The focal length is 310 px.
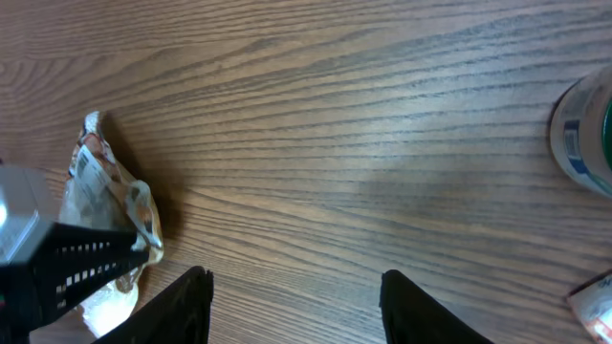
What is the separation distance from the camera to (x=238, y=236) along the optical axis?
25.7cm

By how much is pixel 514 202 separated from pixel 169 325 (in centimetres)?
18.8

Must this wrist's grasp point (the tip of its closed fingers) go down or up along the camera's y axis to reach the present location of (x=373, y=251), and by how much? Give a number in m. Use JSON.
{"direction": "down", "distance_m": 0.021}

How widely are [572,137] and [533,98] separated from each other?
1.66 inches

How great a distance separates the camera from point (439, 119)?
7.43 inches

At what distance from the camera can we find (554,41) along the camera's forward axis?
0.163 metres

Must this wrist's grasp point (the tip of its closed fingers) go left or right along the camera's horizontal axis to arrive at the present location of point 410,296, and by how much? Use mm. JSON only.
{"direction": "right", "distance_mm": 25}

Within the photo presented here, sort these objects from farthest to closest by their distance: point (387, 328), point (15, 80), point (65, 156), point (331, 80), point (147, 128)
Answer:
point (15, 80) → point (65, 156) → point (147, 128) → point (331, 80) → point (387, 328)

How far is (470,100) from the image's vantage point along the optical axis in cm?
18.1

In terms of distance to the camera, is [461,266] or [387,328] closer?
[387,328]

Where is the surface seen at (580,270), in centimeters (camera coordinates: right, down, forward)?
(15.1, 5.5, 16.7)

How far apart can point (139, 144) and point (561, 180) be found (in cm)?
32.4

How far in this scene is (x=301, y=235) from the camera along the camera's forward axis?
23.3 centimetres

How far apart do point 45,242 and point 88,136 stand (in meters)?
0.122

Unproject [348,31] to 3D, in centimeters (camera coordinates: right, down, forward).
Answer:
(3.0, -9.3, 20.6)

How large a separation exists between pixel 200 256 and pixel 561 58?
0.288 metres

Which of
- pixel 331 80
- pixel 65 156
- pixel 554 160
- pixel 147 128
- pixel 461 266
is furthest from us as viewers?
pixel 65 156

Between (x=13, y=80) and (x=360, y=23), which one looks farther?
(x=13, y=80)

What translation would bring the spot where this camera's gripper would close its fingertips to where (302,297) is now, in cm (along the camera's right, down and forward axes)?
(0.0, 6.3, 14.3)

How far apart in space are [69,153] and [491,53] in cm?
40.2

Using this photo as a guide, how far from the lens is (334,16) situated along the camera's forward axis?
0.209 meters

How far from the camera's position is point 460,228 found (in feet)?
0.621

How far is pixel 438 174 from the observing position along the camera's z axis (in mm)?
192

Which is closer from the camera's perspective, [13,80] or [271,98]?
[271,98]

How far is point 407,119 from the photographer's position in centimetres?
19.6

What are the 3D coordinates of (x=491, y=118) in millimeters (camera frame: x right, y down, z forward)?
(109, -30, 178)

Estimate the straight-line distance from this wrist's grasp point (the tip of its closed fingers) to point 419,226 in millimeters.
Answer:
128
